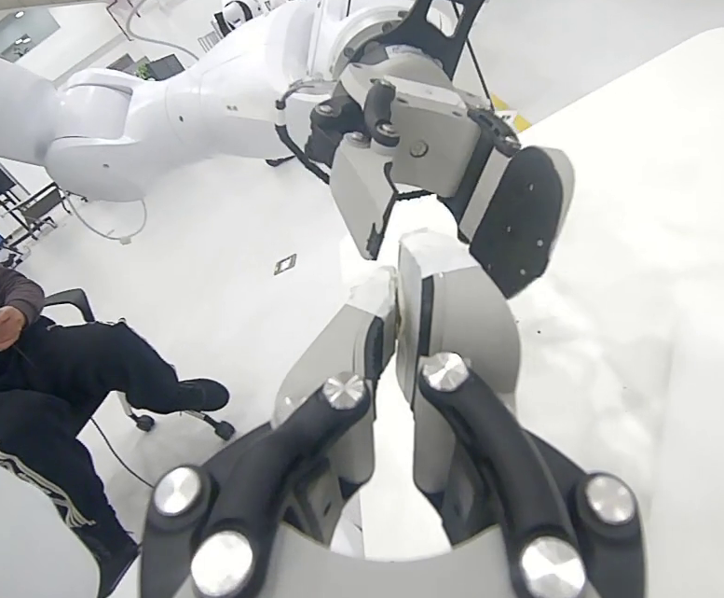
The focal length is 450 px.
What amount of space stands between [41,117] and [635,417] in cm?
54.2

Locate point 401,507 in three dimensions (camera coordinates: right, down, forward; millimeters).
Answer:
(29, 141, 316)

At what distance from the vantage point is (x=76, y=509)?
3.181 ft

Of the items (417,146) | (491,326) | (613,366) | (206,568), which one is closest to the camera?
(206,568)

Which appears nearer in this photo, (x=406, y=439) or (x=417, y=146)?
(x=417, y=146)

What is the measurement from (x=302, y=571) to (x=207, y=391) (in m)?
1.560

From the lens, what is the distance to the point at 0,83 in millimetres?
385

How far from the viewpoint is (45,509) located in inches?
16.39

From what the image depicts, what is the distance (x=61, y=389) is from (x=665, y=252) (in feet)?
4.324

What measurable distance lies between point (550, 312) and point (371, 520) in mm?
207

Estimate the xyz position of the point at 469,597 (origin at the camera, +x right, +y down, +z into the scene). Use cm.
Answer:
(1.5, 4.2, 6.4)

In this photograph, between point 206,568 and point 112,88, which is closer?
point 206,568

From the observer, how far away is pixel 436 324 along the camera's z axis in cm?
10.7

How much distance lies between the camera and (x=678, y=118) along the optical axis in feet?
1.434

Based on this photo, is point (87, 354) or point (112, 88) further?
point (87, 354)

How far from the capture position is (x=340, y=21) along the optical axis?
305 millimetres

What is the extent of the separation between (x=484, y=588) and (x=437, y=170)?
17.2 cm

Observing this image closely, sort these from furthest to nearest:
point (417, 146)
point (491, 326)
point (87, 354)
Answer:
point (87, 354) → point (417, 146) → point (491, 326)

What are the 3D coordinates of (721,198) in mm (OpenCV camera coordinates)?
(292, -81, 339)

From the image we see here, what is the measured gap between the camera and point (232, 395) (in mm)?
1810

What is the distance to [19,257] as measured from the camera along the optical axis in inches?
212.90

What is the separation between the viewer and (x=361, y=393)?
97 mm

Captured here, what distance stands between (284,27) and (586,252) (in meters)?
0.310
